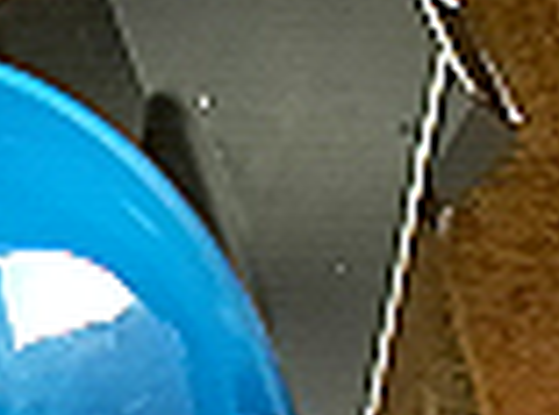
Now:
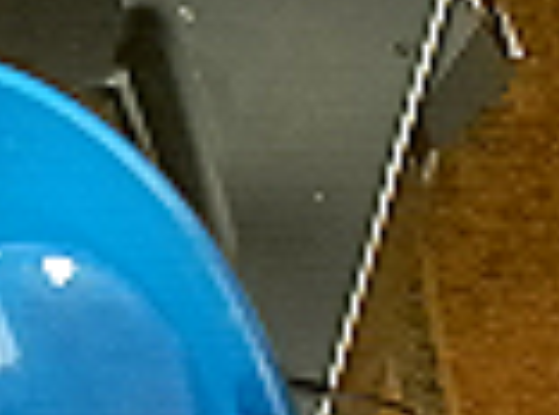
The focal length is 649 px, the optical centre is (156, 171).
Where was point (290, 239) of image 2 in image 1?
[315, 308]
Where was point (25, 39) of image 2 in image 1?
hidden
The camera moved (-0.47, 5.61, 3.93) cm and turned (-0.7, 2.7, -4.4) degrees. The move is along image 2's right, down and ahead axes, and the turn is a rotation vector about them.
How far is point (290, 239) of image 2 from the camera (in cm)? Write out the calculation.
Match in image 1: (315, 308)
Lens distortion: small
With the camera's turn undone = (315, 308) rotated by (0.7, -2.7, 4.4) degrees = (272, 309)
Shift in y = 309 - 239 = 70 px
Pixels from centre = 309 - 171 = 138 px
Depth = (focal length * move down - pixels from centre * move ahead) / shift = (649 * 5.61 - 138 * 3.93) / 70 = (3640.89 - 542.34) / 70 = 3098.55 / 70 = 44.3 cm
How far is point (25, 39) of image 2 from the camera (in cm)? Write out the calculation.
Match in image 1: hidden, so can't triangulate
Depth ~ 58.5 cm
